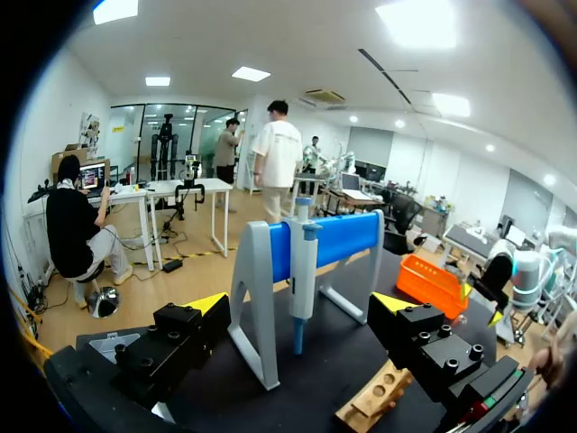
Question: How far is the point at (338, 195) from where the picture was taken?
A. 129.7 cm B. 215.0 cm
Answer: B

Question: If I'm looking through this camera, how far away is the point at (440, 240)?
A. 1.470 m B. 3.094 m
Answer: B

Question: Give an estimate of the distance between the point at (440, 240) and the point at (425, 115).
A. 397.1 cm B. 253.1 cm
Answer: B

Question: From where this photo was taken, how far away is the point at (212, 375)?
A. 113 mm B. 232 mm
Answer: B

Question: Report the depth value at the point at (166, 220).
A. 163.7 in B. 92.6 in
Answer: B

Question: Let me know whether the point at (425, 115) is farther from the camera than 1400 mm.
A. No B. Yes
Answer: B

